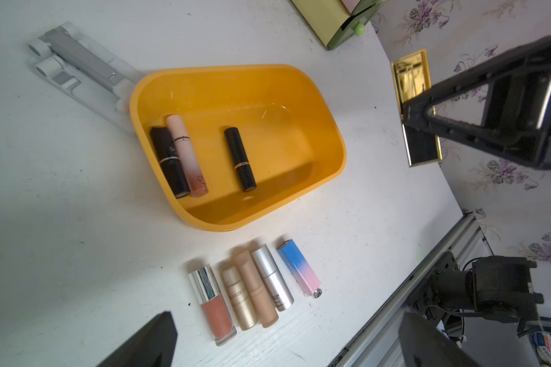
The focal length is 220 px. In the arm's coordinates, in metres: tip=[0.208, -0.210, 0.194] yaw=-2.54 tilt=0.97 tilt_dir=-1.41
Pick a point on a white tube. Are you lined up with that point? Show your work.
White tube: pixel (191, 167)
Where the gripper would land if lowered vertically: (209, 306)
Offset right in the image: about -0.038 m
Offset up in the image: about 0.134 m
Image right, in the arm's axes = (cos(yaw), sin(yaw)) = (cos(-2.54), sin(-2.54)) = (-0.824, -0.566)
Image up, in the arm's axes = (-sin(yaw), cos(yaw)) = (0.566, -0.824)
Move = offset right * image right + offset up * image up = -0.038 * (-0.824, -0.566) + 0.134 * (0.566, -0.824) = (0.107, -0.089) m
New position = tip + move = (0.208, -0.210) + (0.107, -0.089) = (0.315, -0.299) m
Distance to move = sqrt(0.107^2 + (-0.089)^2) = 0.139 m
Lined up (within 0.02 m)? 0.139 >= 0.02, so no
